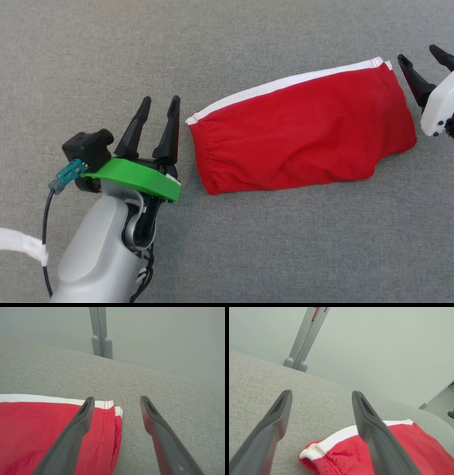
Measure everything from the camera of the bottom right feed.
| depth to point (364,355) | 73.0 cm |
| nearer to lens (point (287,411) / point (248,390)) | Point (287,411) |
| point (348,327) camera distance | 61.7 cm |
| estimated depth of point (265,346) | 55.7 cm |
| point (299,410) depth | 23.1 cm |
